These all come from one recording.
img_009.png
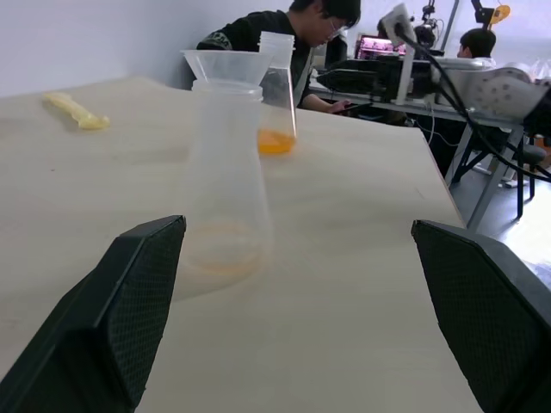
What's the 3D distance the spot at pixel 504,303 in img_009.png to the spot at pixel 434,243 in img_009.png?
3 cm.
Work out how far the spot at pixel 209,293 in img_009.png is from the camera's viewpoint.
22 cm.
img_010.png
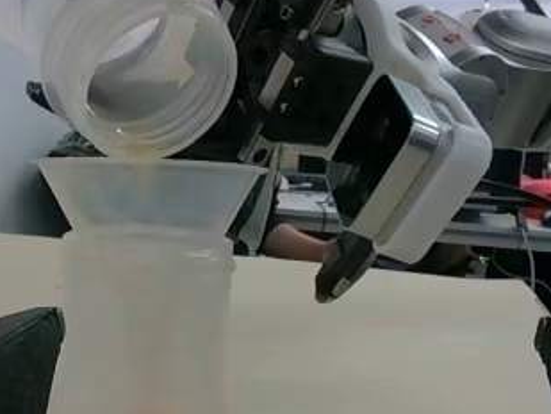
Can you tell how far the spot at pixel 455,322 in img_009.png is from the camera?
8 cm.
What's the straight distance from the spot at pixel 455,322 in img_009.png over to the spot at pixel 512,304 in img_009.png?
2 cm.
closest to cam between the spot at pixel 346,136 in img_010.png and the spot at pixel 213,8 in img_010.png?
The spot at pixel 213,8 in img_010.png.
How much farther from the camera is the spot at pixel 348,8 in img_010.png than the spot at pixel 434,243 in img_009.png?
13 cm.
